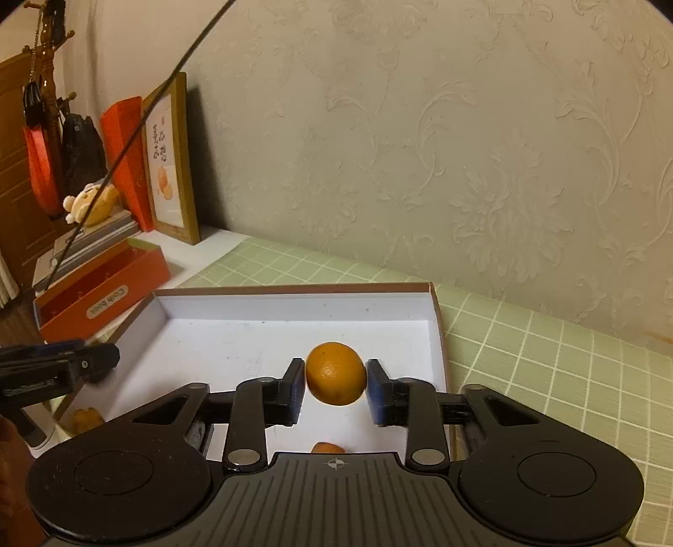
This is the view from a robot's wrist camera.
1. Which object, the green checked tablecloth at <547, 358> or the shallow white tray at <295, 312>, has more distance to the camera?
shallow white tray
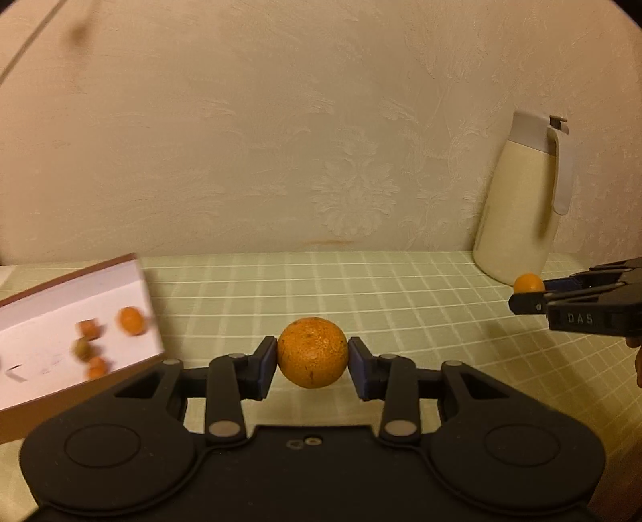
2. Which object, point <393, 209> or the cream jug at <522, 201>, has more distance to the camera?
point <393, 209>
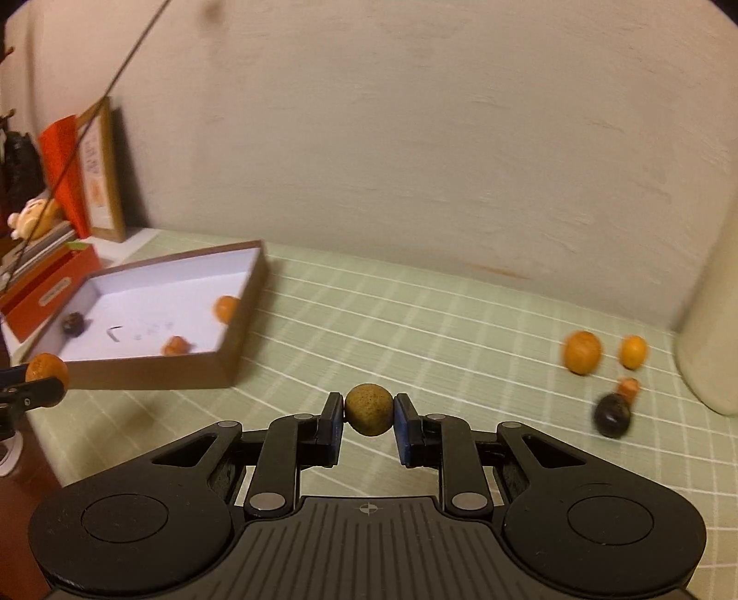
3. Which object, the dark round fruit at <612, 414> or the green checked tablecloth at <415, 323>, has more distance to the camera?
green checked tablecloth
